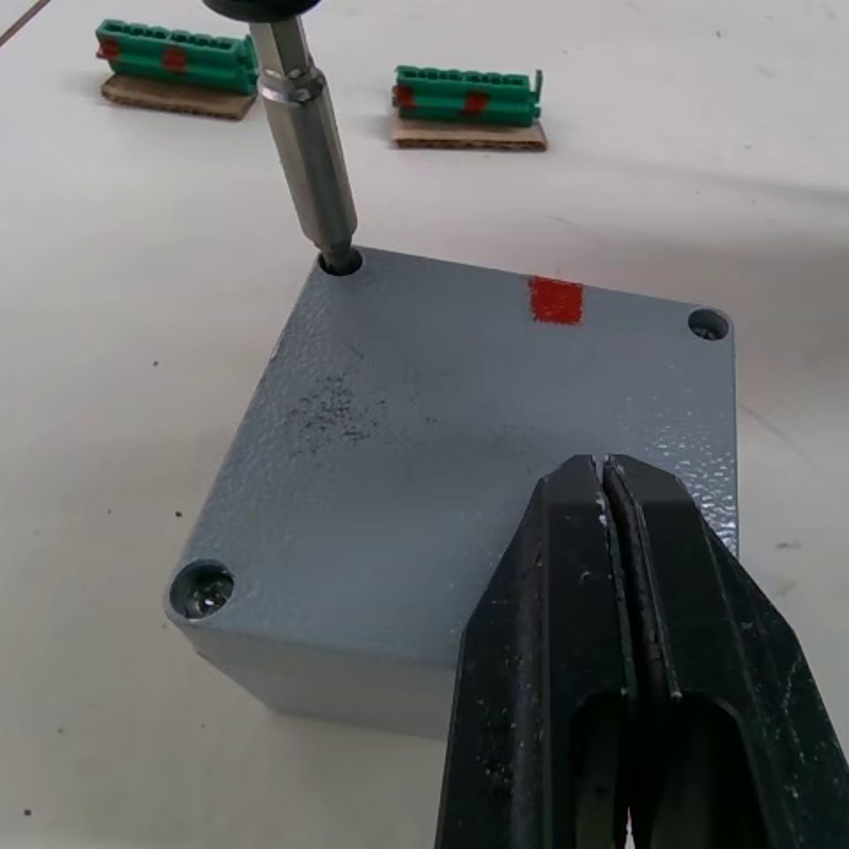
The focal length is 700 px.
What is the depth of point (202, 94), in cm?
21.8
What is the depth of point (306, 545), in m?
0.093
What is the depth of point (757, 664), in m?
0.062
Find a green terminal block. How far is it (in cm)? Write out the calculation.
Pixel: (428, 92)
Edges: (393, 93), (538, 99)
Span in pixels = sqrt((538 - 393)^2 + (99 - 93)^2) = 145 px
Physical span ≈ 4.6 cm
Depth = focal length * physical span / span in pixels = 700 * 4.6 / 145 = 22.2 cm
